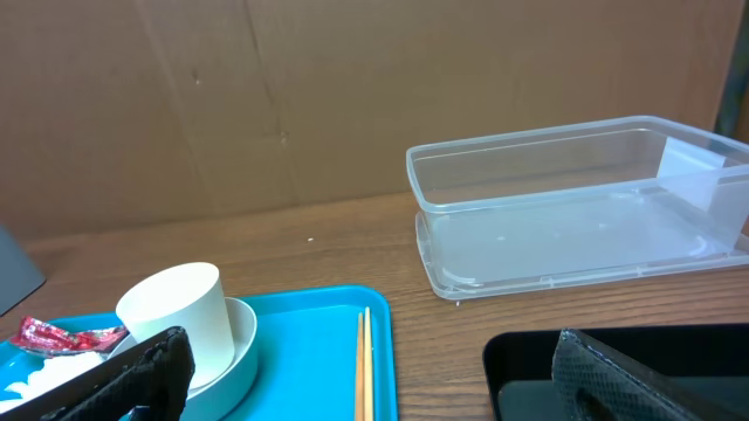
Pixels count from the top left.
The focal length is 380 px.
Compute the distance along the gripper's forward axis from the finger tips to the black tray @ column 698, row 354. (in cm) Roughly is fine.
About 12cm along the axis.
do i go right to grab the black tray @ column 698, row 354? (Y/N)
Y.
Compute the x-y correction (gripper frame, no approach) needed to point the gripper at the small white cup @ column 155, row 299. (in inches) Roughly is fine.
You'd move 7in to the left and 5in down.
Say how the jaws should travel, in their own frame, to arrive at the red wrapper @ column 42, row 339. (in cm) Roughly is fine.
The gripper should go 32cm to the left, 20cm down and 21cm forward.
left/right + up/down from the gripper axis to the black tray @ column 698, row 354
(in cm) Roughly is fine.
Aligning the claw with the black tray @ column 698, row 354 in the gripper's own frame takes 22cm to the right and 12cm down.
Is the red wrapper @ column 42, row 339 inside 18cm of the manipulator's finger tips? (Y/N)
N.
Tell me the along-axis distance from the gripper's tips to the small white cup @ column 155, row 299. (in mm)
About 176mm along the axis.
